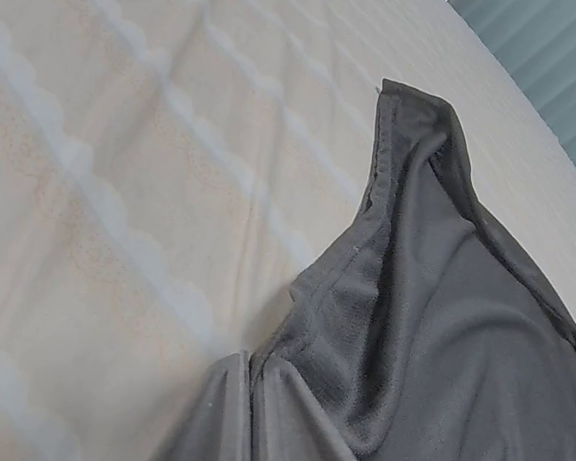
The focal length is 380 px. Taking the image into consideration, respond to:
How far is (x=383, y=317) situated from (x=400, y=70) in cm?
32.7

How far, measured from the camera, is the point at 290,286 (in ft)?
0.636

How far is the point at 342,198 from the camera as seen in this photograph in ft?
0.820

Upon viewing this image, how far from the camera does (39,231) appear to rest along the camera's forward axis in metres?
0.132

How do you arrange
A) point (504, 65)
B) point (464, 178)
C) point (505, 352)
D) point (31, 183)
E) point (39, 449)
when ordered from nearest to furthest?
1. point (39, 449)
2. point (31, 183)
3. point (505, 352)
4. point (464, 178)
5. point (504, 65)

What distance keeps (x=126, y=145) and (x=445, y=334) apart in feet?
0.764

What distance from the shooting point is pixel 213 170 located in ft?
0.647

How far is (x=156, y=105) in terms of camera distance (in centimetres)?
18.9

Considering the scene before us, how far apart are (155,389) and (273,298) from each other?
0.232 ft

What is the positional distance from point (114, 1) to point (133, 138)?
0.109 metres

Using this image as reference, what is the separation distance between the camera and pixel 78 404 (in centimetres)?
12.0

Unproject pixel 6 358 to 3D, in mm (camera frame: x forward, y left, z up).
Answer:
(111, 96, -49)

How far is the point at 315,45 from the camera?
32.3cm

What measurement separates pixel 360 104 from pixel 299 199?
14.7cm

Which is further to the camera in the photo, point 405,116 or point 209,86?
point 405,116

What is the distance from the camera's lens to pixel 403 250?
0.246m

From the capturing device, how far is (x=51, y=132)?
0.483 feet

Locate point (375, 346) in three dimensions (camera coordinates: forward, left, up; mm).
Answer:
(210, -48, -64)

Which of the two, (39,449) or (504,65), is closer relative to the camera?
(39,449)

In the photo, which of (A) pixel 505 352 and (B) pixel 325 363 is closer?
(B) pixel 325 363

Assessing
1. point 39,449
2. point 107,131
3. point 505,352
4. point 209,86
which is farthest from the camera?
point 505,352

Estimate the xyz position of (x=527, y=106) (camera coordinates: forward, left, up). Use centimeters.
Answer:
(101.3, -73.2, 34.9)

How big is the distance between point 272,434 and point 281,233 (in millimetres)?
139
